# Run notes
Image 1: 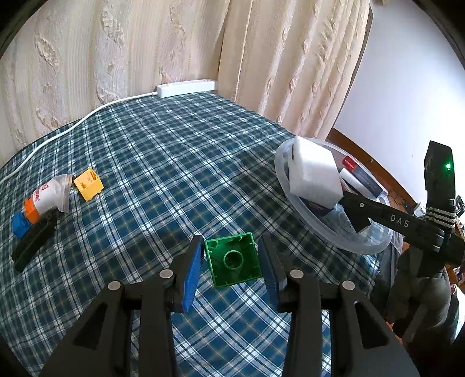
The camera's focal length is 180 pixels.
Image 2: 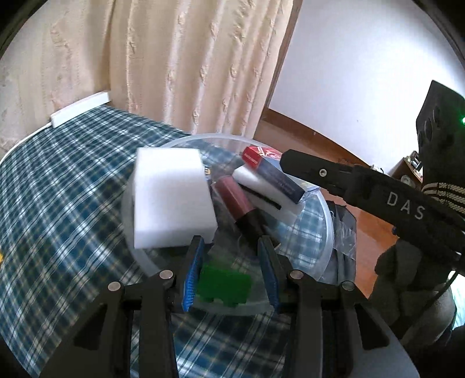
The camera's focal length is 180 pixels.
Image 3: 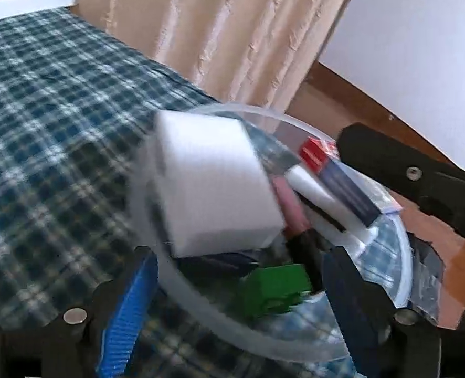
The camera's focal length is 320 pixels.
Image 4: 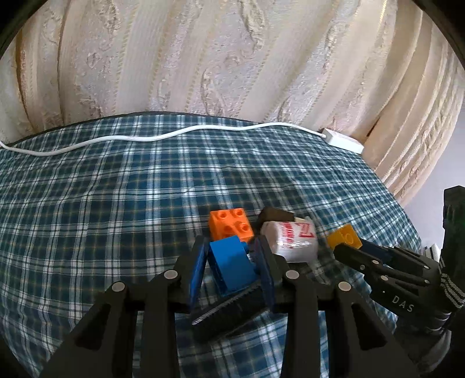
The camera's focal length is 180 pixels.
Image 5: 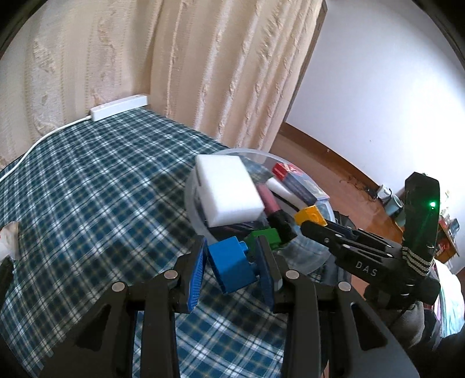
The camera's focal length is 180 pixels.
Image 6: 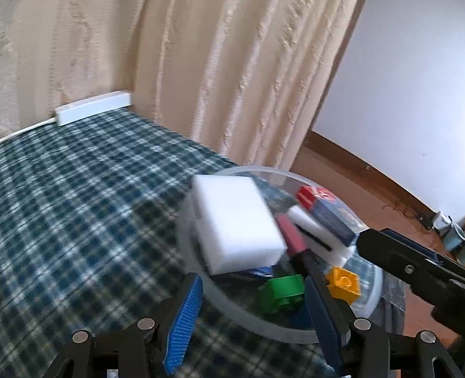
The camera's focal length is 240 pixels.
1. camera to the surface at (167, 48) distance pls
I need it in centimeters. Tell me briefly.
46.5 cm.
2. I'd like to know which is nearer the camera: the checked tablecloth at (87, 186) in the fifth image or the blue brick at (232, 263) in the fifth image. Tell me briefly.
The blue brick, it seems.
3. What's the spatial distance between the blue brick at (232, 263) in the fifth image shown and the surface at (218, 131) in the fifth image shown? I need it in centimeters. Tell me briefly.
Around 77.1 cm, point to point.
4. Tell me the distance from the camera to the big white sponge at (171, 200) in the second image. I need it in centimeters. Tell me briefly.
Roughly 12.1 cm from the viewpoint.
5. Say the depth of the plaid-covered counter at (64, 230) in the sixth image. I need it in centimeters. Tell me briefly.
Estimated at 19.9 cm.
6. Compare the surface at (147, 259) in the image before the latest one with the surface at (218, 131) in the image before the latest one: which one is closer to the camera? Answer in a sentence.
It's the surface at (147, 259) in the image before the latest one.
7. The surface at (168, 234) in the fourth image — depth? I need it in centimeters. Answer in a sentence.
The camera is 15.0 cm from the surface at (168, 234) in the fourth image.
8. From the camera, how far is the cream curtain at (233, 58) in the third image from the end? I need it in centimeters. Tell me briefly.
23.6 cm from the camera.
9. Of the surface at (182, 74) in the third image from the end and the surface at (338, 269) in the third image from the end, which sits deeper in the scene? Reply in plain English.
The surface at (182, 74) in the third image from the end, by depth.
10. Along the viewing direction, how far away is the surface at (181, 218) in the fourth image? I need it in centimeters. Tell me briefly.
16.5 cm, roughly.
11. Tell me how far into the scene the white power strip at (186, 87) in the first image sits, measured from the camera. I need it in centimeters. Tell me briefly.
42.2 cm or so.
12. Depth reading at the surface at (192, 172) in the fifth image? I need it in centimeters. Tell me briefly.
23.6 cm or so.
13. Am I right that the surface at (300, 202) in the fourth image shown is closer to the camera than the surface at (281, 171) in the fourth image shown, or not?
yes
